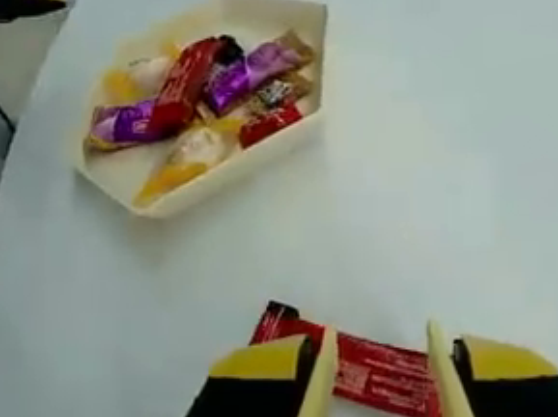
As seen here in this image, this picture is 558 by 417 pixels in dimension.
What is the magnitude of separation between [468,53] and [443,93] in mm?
50

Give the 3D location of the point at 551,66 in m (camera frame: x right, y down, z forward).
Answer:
(0.190, -0.100, 0.228)

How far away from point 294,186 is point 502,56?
0.178 m

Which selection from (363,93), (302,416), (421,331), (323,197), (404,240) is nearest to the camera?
(302,416)

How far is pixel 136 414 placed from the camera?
18.6 cm

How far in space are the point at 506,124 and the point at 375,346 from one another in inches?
6.14

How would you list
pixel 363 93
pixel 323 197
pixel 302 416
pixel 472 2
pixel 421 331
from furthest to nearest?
1. pixel 472 2
2. pixel 363 93
3. pixel 323 197
4. pixel 421 331
5. pixel 302 416

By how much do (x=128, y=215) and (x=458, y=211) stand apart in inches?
7.99

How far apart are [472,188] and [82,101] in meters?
0.350

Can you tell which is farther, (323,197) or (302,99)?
(302,99)

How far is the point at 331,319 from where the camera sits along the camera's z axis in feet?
0.612

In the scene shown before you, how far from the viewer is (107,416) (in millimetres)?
189

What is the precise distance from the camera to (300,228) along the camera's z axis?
21.7 centimetres

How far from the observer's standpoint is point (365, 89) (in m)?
0.261

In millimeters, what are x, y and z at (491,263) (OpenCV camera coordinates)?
(100, 29, 175)

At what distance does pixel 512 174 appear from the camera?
196 mm

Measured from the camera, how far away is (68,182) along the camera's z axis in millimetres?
296

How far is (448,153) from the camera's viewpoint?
0.216 m

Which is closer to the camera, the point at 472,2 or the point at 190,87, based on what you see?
the point at 190,87

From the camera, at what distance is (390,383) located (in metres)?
0.153

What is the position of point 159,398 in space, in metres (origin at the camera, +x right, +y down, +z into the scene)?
(-0.067, 0.097, 0.188)

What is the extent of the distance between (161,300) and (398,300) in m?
0.127
